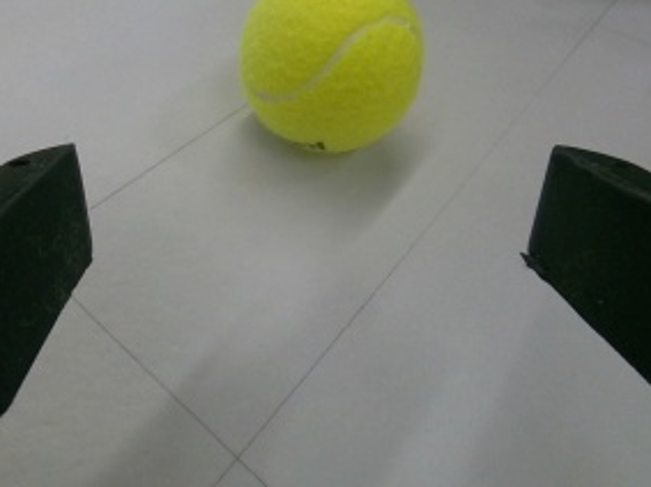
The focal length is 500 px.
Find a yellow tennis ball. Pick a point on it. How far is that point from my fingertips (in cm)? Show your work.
Where the fingertips would meet: at (299, 189), depth ≈ 10.8 cm
Yellow tennis ball: at (330, 40), depth ≈ 15.3 cm
Forward = object depth - fingertip depth = 15.3 - 10.8 = 4.5 cm
Right of the fingertips ≈ 1.1 cm
Down from the fingertips ≈ -4.8 cm
Distance = √(forward² + right² + down²) = √(4.5² + 1.1² + (-4.8)²) = 6.7 cm
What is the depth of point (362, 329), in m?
0.150
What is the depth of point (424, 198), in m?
0.188
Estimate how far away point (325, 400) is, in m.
0.135
